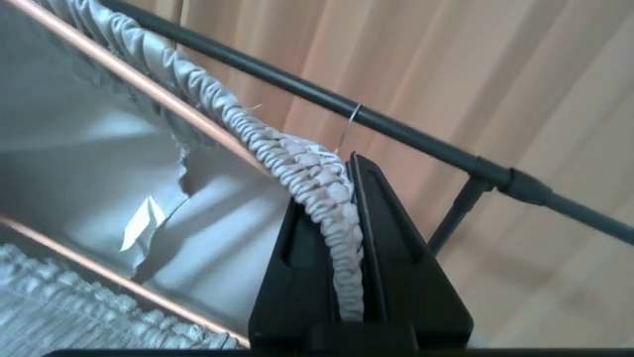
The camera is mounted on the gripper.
If I'm looking through this camera, how far away is the spot at (500, 298), in mm? Just the number.

693

What's the camera's distance to the spot at (412, 113), in mm? Just the number.

561

What depth would a depth sensor at the camera report for the spot at (568, 308), in mm? Just the number.

664

